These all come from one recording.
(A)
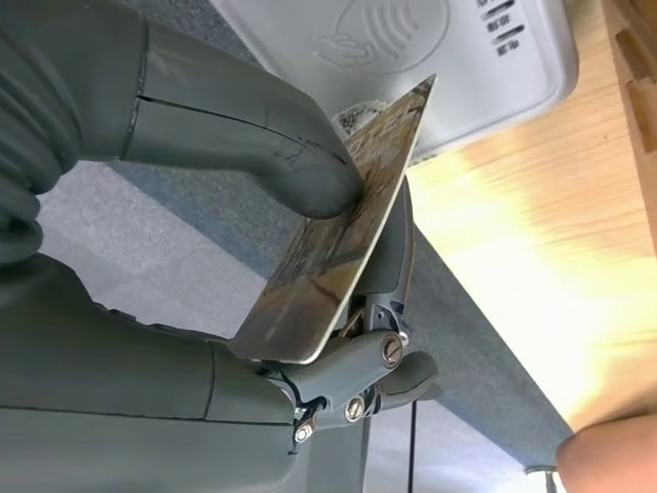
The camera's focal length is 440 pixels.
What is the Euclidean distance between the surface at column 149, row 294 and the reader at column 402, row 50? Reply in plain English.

Straight line: 232.7 cm.

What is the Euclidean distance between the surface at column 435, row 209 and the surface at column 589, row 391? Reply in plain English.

The distance is about 26.6 cm.

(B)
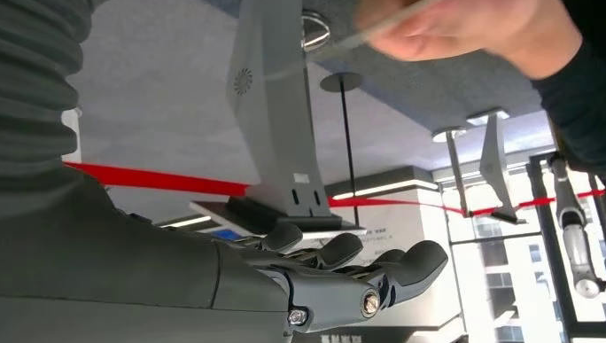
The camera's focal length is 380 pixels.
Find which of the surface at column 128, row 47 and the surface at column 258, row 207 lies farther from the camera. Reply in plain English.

The surface at column 128, row 47.

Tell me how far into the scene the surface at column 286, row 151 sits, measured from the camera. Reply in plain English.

The depth is 128.6 cm.

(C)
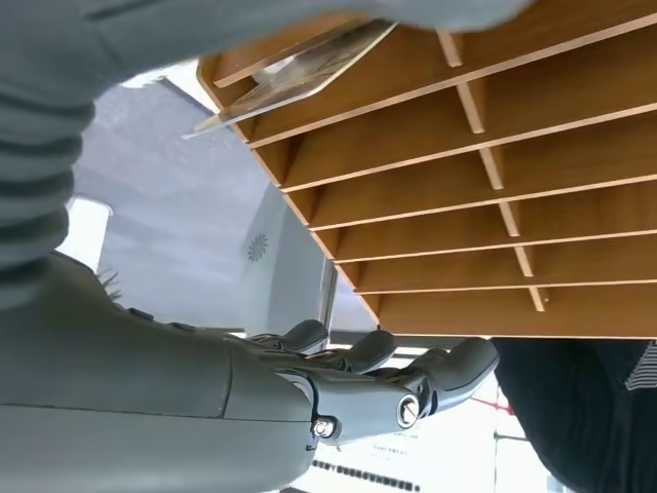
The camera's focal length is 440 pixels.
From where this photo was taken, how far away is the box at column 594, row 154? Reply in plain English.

Estimated at 14.7 cm.

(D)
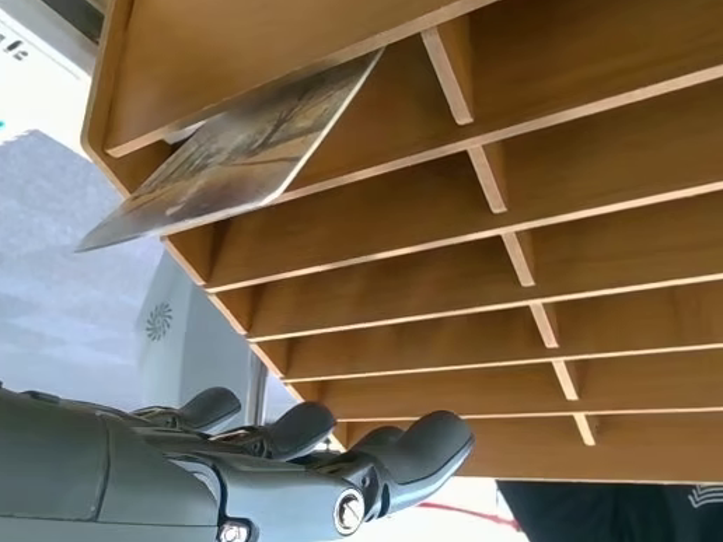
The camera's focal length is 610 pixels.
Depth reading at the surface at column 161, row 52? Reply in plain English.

It's about 16.4 cm away.

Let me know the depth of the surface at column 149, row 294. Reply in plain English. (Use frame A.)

Looks like 224.7 cm.

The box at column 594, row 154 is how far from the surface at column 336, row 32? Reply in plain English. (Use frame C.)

Estimated: 9.7 cm.

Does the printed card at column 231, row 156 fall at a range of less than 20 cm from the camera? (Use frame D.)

yes

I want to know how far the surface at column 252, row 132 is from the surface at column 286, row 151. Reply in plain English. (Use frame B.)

About 14.3 cm.

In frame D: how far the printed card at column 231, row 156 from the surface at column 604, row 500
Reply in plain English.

Just about 69.6 cm.

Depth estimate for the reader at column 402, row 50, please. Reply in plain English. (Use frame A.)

About 13.0 cm from the camera.

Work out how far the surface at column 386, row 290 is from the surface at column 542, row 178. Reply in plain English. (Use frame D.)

Around 5.9 cm.

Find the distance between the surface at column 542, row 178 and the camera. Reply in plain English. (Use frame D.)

Estimated at 14.7 cm.

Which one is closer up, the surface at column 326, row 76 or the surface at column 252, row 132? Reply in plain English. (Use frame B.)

The surface at column 252, row 132 sits closer.

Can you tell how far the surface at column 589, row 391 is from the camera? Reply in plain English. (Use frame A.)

The surface at column 589, row 391 sits about 37.2 cm away.

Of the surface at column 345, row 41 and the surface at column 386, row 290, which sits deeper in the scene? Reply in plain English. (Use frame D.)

The surface at column 386, row 290, by depth.

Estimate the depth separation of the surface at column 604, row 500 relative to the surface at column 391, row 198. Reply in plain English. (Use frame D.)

Roughly 52.4 cm farther from the camera.

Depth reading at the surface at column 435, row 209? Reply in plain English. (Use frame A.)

I'd estimate 22.9 cm.

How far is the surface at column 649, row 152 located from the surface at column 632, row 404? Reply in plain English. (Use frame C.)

That's roughly 62.4 cm.

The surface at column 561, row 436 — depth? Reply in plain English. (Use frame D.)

21.3 cm.

